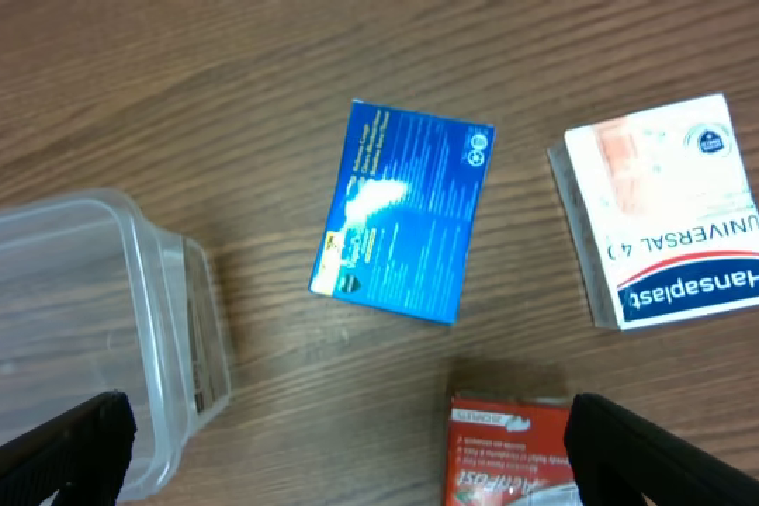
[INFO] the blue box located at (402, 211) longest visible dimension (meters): 0.111
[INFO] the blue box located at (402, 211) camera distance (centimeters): 25.0
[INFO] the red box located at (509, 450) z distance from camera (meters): 0.230
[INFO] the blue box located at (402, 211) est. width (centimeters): 7.7
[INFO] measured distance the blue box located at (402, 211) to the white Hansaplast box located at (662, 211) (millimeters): 131
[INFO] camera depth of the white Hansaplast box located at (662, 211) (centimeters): 22.9
